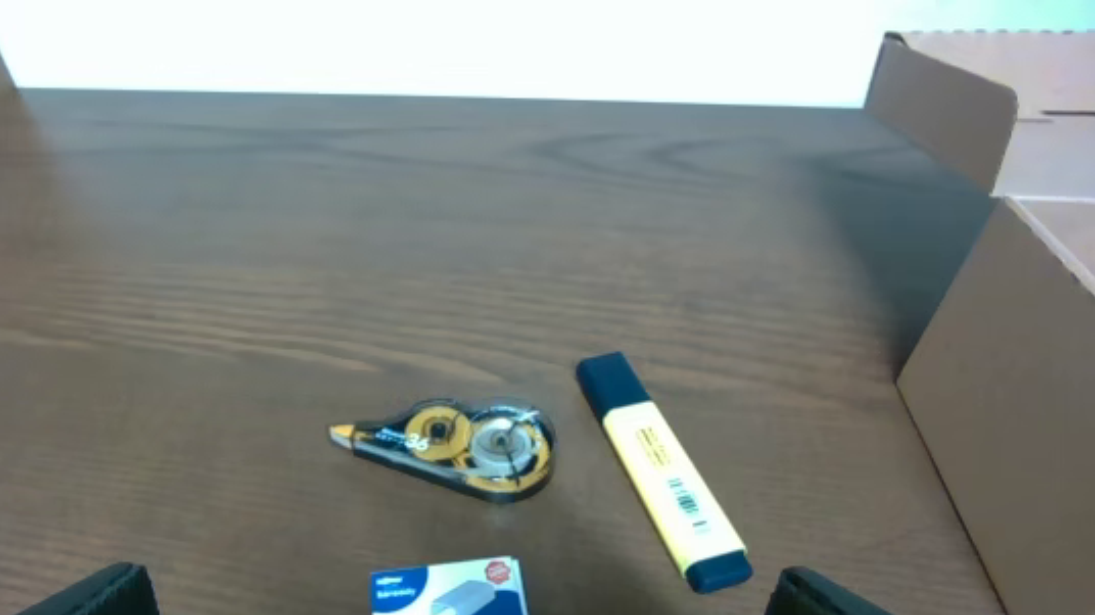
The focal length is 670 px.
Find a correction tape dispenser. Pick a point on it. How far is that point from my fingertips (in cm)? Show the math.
Where the fingertips would meet: pixel (449, 604), depth ≈ 9.5 cm
Correction tape dispenser: pixel (460, 442), depth ≈ 28.1 cm
Ahead = object depth - fingertip depth = 28.1 - 9.5 = 18.6 cm
Right of the fingertips ≈ 0.3 cm
Down from the fingertips ≈ -0.3 cm
Total distance = √(ahead² + right² + down²) = √(18.6² + 0.3² + (-0.3)²) = 18.6 cm
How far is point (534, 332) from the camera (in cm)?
34.9
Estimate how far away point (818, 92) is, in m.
0.539
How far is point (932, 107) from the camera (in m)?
0.264
